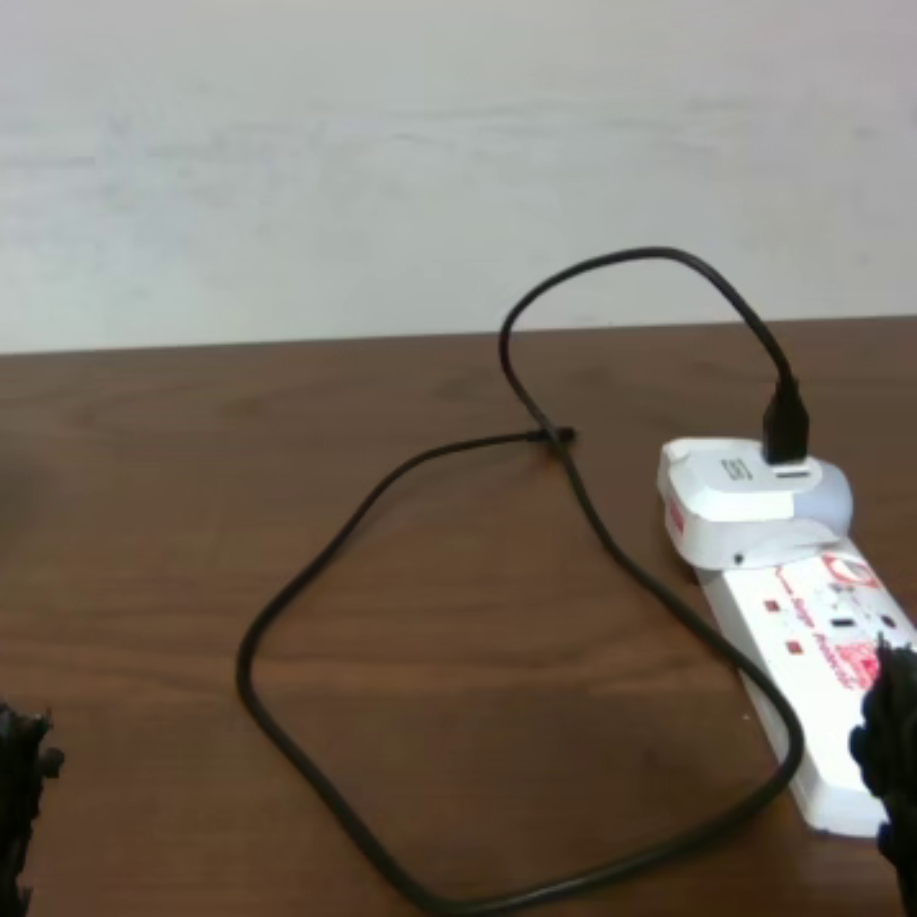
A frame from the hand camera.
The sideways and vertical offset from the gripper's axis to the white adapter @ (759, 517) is 13.2 centimeters right and 8.7 centimeters down.
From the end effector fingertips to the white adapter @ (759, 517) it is 26.6 centimeters.
